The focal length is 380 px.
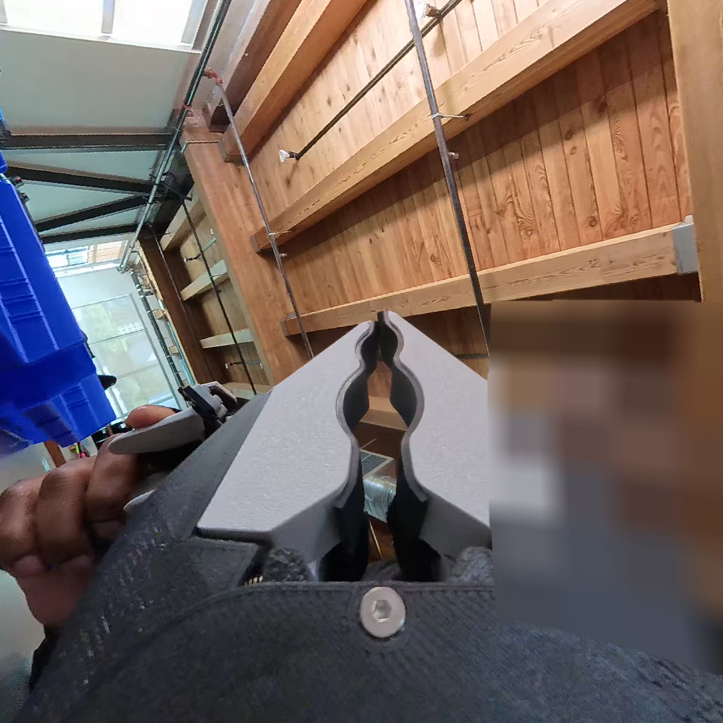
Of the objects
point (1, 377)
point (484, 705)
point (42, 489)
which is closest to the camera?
point (484, 705)

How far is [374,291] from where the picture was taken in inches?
159.66

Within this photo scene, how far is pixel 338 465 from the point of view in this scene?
7.6 centimetres

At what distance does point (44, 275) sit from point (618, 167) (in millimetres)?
2596

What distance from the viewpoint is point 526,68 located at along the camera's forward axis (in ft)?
6.374

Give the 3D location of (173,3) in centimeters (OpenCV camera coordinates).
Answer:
(-157.8, -305.5, 328.6)

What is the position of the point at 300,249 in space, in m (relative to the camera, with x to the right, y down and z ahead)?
(-0.743, -1.432, 4.881)

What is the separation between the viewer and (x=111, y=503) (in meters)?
0.208

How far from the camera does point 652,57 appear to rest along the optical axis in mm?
1772

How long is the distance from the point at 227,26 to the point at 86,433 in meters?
4.509

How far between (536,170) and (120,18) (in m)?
3.714

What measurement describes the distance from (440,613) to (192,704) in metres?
0.031

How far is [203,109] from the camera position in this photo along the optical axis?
4.772m

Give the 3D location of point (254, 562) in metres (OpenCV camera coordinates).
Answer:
(-0.017, 0.032, 0.061)

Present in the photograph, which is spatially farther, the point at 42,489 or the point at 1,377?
the point at 1,377

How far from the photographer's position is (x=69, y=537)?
0.201 metres

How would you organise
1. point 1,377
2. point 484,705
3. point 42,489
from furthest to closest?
1. point 1,377
2. point 42,489
3. point 484,705

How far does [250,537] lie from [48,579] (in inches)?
8.82

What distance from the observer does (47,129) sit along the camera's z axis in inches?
173.71

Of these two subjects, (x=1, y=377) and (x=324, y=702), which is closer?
(x=324, y=702)

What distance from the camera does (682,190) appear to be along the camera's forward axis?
184.7 cm

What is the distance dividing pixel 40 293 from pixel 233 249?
197.68 inches

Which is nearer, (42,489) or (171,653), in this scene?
(171,653)
